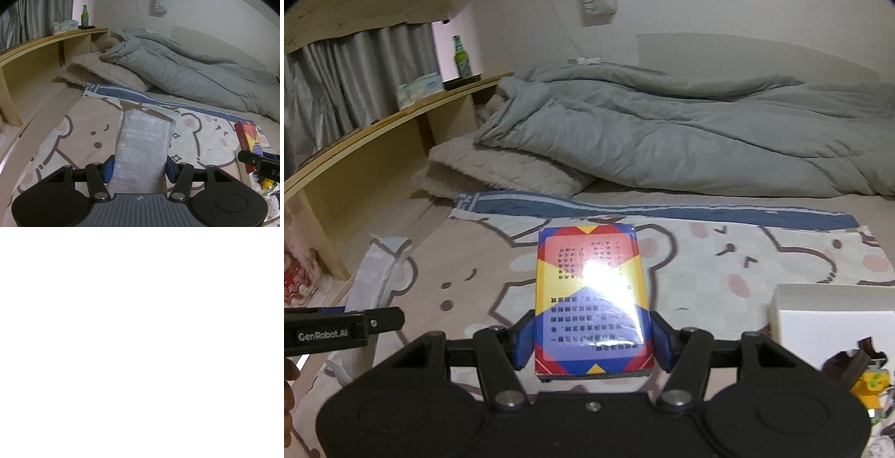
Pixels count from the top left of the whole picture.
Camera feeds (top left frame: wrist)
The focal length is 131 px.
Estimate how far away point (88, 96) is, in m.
0.535
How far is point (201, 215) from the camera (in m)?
0.043
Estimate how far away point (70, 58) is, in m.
0.809
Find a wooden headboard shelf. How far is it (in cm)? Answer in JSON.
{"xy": [52, 37], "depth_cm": 38.2}
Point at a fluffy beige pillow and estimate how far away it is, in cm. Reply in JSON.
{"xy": [108, 71], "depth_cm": 56.2}
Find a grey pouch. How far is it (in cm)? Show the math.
Position in the image: (145, 145)
Edge pixels: (115, 147), (167, 153)
Size in the image = √((167 − 115)² + (153 − 147)²) = 52 px
Real size ≈ 5.4 cm
Distance from the camera = focal length × real size ÷ size in the image = 131 × 5.4 ÷ 52 = 13.6 cm
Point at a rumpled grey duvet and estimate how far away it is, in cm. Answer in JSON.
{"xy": [183, 70], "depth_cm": 69.7}
